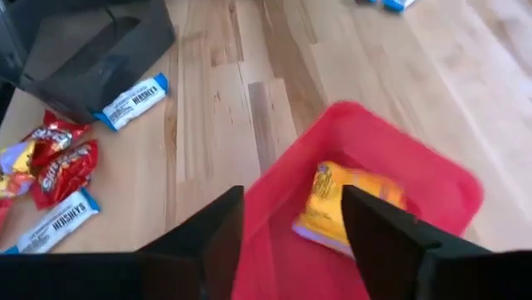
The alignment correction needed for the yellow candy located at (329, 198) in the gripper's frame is 0.035m to the right and 0.055m down.
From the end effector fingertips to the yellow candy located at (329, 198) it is 0.110m.
